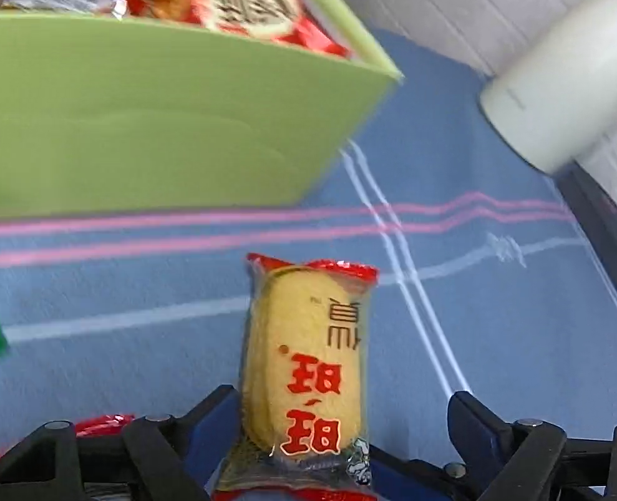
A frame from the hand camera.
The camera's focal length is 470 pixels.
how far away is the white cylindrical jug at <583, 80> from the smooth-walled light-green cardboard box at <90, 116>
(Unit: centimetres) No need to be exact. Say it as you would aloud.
Forty-six centimetres

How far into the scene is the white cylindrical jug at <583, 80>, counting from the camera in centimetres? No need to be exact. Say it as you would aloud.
Forty centimetres

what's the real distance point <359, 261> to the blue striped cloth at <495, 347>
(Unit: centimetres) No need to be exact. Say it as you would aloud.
Ten centimetres

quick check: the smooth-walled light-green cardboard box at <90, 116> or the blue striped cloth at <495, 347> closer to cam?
The smooth-walled light-green cardboard box

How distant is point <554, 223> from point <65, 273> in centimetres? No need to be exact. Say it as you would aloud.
Forty-three centimetres

